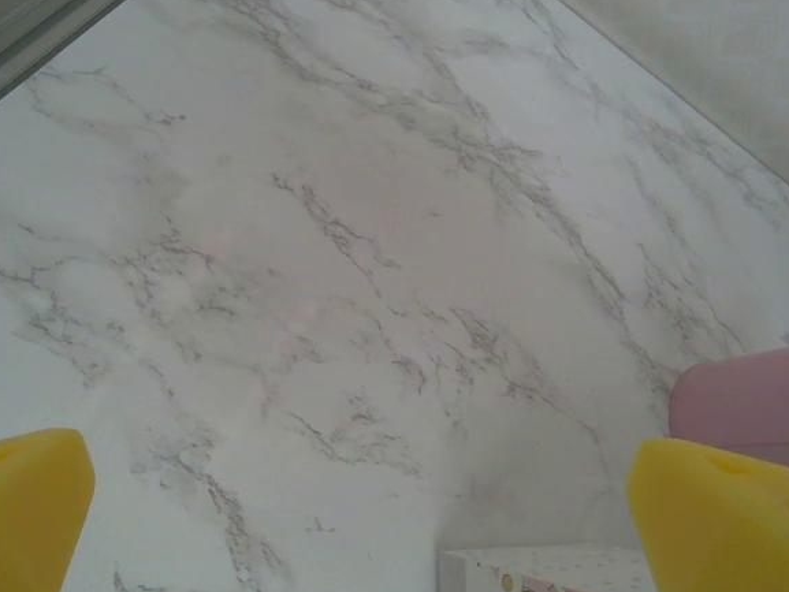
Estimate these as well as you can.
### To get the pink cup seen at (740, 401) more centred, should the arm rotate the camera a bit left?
no

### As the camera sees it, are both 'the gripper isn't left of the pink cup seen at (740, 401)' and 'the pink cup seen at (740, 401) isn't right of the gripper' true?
no

